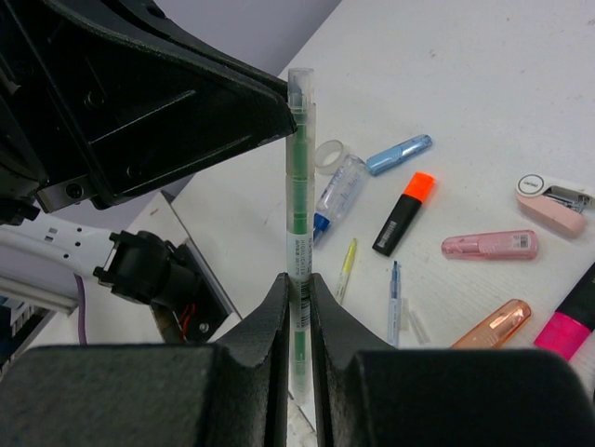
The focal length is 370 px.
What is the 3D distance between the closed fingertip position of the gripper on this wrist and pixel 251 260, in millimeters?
395

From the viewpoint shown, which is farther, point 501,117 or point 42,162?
point 501,117

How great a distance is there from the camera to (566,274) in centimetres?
31.3

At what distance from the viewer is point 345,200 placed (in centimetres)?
47.4

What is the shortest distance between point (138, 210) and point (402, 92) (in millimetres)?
570

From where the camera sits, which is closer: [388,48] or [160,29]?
[160,29]

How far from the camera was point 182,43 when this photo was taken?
0.433 ft

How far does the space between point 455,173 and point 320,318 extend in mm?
372

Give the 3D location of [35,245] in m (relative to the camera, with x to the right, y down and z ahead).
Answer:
(-0.311, 0.019, 0.418)

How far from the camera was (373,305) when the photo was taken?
1.310 ft

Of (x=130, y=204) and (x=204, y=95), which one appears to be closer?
(x=204, y=95)

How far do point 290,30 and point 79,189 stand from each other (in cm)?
72.1

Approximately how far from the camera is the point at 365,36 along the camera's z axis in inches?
24.79

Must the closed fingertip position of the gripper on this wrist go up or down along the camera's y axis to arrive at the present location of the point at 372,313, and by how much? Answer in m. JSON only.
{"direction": "down", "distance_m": 0.073}

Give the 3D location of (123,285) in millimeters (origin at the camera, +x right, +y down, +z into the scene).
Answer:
(-228, 71, 457)

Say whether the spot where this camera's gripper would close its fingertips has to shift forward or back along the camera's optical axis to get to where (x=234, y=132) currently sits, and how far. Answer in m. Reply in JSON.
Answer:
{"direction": "back", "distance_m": 0.027}

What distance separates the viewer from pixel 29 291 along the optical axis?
27.54 inches

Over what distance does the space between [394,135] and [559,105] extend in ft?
0.607

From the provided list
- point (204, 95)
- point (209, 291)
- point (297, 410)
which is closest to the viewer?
point (204, 95)

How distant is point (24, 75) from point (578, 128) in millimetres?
444

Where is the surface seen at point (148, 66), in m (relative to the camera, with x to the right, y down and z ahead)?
(-0.053, -0.055, 0.124)

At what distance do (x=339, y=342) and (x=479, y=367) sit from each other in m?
0.049

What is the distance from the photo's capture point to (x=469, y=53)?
1.591ft

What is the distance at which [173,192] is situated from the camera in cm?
77.9

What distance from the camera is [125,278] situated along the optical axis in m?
0.458

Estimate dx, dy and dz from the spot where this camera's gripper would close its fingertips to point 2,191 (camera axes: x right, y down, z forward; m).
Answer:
(-0.170, -0.039, 0.055)

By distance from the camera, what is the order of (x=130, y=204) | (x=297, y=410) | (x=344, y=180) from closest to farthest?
1. (x=297, y=410)
2. (x=344, y=180)
3. (x=130, y=204)
